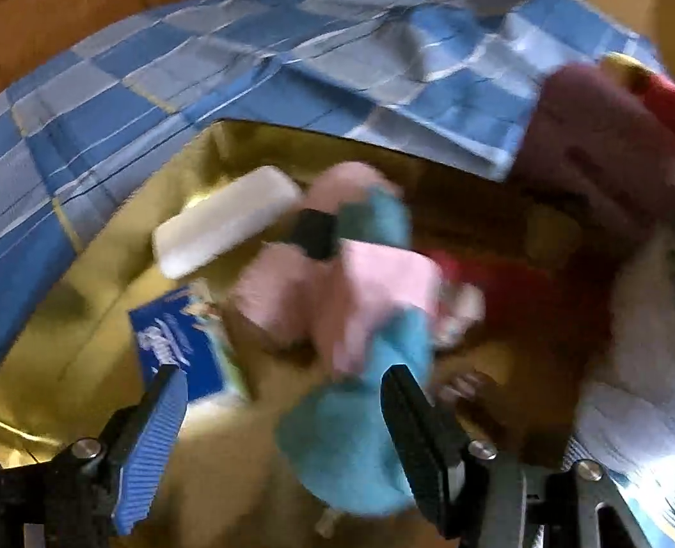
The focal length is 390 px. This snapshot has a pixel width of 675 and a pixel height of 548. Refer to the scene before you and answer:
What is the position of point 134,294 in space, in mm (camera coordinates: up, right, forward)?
(-15, -140, 246)

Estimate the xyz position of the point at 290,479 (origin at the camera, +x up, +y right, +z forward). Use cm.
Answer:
(-10.7, -2.1, 18.4)

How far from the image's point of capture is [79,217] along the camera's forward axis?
0.944 feet

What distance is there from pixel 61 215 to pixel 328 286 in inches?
10.82

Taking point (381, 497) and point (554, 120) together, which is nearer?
point (381, 497)

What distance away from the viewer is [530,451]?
17.4 centimetres

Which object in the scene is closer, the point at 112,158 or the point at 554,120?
the point at 554,120

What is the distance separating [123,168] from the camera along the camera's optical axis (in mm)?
323

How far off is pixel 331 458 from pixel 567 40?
1.886 ft

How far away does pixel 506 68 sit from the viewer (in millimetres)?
398

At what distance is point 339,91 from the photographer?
361 mm

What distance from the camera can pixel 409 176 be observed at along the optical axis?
24.8 cm

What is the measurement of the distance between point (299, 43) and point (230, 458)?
461mm

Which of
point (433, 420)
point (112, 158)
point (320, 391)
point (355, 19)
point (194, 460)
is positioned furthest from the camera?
point (355, 19)

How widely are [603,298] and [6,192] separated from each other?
540 mm

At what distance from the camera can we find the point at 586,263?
206 mm

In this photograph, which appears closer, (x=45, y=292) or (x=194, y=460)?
(x=194, y=460)

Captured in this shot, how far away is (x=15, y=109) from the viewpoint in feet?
1.40

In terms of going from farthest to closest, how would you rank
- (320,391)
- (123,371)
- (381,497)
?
(123,371) → (320,391) → (381,497)

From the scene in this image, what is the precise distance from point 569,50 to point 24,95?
83.9 cm

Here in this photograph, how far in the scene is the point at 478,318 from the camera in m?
0.21

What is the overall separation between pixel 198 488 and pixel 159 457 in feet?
0.41

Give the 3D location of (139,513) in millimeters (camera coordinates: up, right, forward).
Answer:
(-51, -39, 63)
